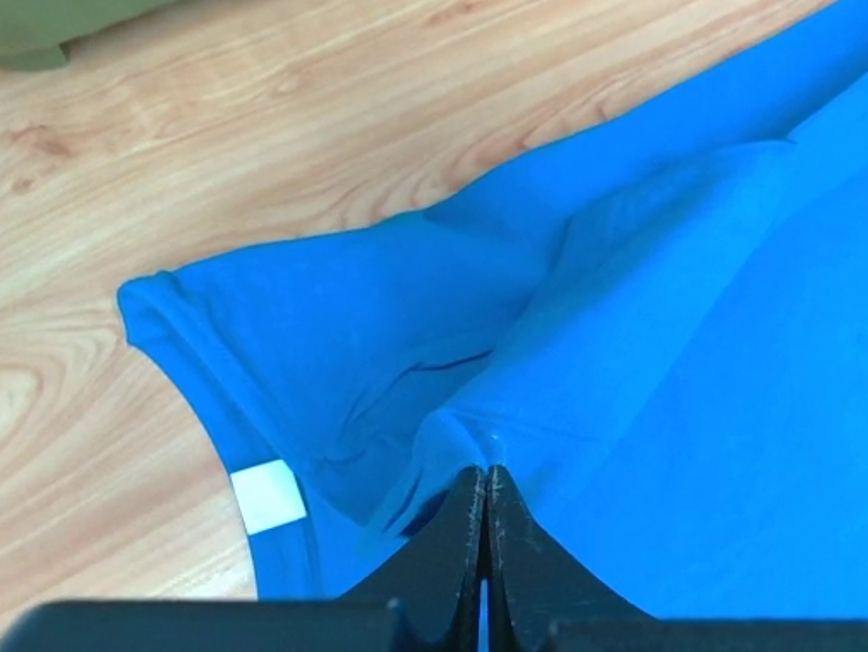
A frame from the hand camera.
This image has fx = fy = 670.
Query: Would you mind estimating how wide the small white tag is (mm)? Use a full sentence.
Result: A grasp on the small white tag requires a jaw opening of about 24 millimeters.
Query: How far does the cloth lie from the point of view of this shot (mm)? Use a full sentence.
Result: The cloth has a depth from the camera of 306 millimeters.
